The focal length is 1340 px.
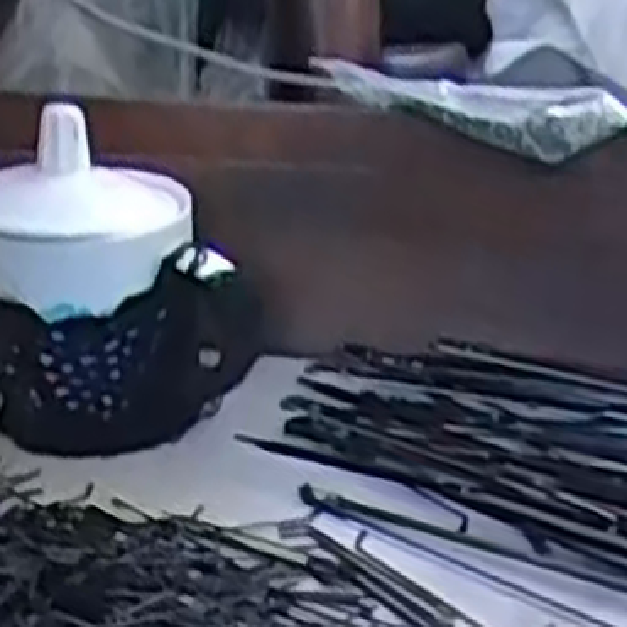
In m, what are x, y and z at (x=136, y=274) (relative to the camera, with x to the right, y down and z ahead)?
(-0.067, -0.014, 0.524)

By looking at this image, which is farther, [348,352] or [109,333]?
[348,352]

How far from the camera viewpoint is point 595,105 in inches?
21.49

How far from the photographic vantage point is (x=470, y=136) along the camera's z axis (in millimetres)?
560

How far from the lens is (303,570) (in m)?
0.464

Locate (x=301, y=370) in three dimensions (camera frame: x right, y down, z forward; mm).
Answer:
(-5, 26, 602)

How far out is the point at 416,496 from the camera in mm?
497

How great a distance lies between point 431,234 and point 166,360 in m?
0.128

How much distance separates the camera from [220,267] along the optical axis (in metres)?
0.523

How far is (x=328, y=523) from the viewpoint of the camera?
49.1 cm

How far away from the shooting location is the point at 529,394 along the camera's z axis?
561 millimetres

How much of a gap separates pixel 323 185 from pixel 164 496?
160 mm

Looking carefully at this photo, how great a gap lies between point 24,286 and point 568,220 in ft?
0.737

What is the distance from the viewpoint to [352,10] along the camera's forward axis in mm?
715

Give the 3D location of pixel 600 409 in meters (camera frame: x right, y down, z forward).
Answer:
(0.119, 0.039, 0.545)

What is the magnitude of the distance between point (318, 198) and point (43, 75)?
273 mm

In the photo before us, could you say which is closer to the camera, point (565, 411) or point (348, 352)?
point (565, 411)

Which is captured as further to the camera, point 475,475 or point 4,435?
point 4,435

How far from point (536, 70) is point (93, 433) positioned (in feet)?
1.231

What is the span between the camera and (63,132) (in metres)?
0.537

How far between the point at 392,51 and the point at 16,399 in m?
0.335
